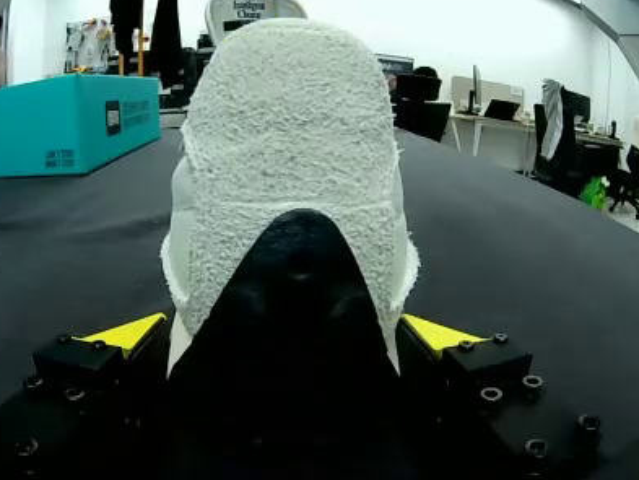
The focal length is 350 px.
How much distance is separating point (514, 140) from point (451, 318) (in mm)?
4028

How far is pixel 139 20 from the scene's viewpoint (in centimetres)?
177.2

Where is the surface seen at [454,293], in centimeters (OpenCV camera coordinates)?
(7.7, 3.2, 18.5)

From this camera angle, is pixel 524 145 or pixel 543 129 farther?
pixel 524 145

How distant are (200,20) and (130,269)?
10.654 ft

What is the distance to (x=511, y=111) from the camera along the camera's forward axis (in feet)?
9.278

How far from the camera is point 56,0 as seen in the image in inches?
84.58

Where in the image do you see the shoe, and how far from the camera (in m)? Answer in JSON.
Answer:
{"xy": [290, 148], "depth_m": 0.083}

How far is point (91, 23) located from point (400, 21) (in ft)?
10.285

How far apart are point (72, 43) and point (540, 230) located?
3955 mm

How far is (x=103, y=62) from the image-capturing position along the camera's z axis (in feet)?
8.396

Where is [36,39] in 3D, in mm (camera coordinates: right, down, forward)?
(-2905, -1964, 2170)

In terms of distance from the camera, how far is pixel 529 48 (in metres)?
2.977

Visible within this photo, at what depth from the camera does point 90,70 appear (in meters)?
2.537

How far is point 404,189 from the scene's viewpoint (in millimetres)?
378

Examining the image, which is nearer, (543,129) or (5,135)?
(5,135)

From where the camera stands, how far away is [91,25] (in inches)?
93.16

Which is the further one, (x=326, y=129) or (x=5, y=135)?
(x=5, y=135)
